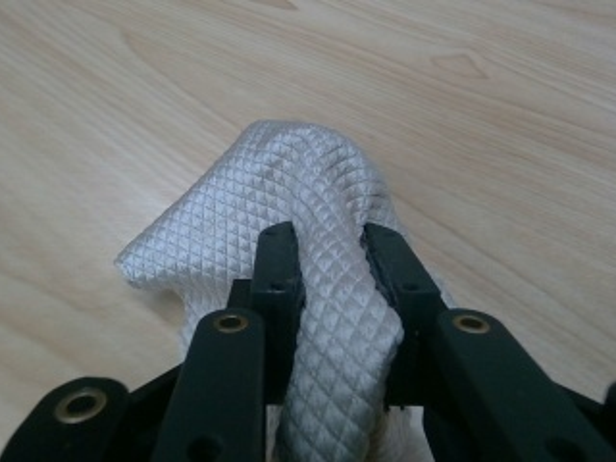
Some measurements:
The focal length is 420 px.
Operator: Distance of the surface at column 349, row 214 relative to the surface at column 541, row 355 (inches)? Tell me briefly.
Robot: Estimated: 2.7 in.
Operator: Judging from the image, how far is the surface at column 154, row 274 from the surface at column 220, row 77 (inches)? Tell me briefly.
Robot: 3.7 in or so.
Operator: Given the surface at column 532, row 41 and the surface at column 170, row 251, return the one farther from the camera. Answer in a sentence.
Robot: I think the surface at column 532, row 41.
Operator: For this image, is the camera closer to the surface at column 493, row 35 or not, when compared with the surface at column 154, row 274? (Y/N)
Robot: N
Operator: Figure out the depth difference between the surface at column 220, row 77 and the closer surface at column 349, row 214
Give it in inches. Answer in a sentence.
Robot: The gap is 2.7 in.
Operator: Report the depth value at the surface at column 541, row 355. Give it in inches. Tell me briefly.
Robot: Maybe 4.5 in.
